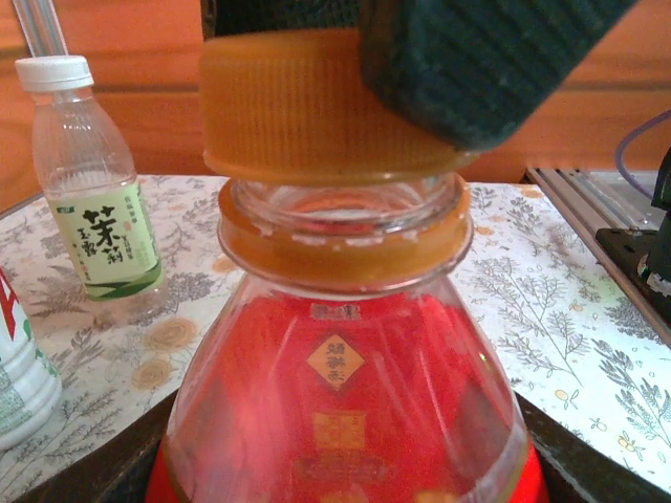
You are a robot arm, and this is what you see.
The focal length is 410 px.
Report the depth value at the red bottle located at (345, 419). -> about 6.4 cm
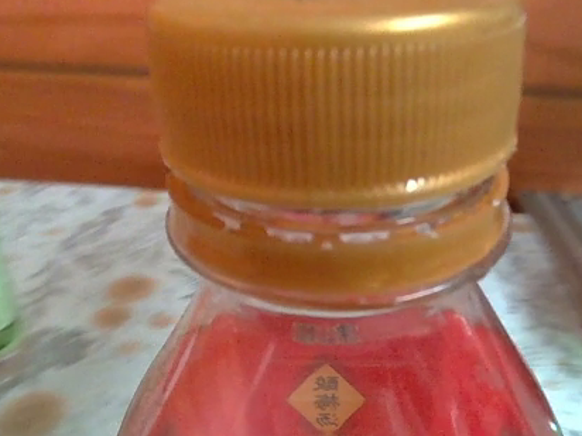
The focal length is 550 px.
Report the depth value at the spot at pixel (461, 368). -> about 6.6 cm
